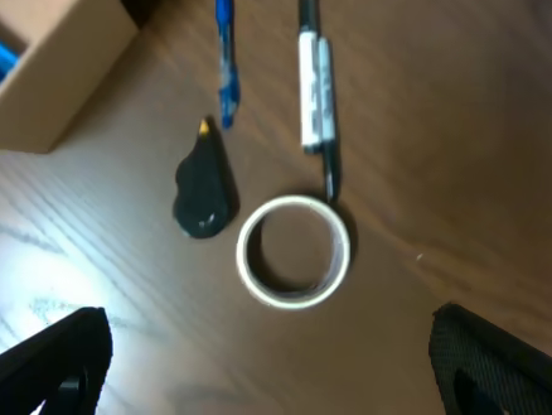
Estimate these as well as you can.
Within 2.2 cm, is the end effector aimed at the blue pen seen at column 228, row 78?
Answer:
No
Where's the tape roll seen at column 301, row 299 relative to the claw, left or right? Reply in plain English.
Answer:
Right.
